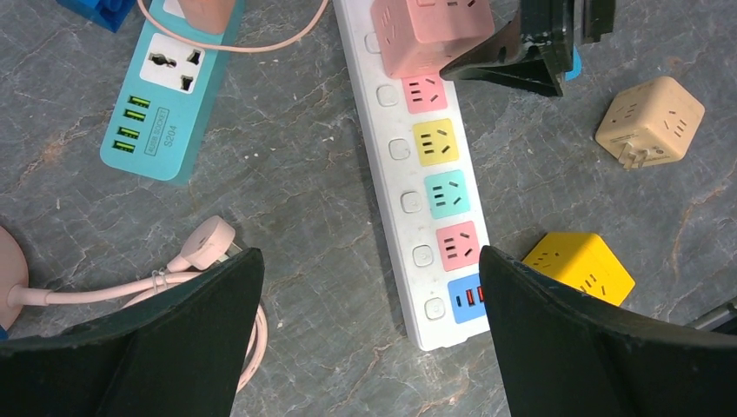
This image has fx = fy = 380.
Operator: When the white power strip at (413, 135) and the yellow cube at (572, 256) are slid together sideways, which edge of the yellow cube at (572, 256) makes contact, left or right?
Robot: Left.
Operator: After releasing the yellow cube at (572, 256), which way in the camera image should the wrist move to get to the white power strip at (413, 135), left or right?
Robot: Left.
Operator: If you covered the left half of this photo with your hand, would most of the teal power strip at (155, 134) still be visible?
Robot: No.
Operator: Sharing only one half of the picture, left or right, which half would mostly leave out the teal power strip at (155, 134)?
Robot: Right.
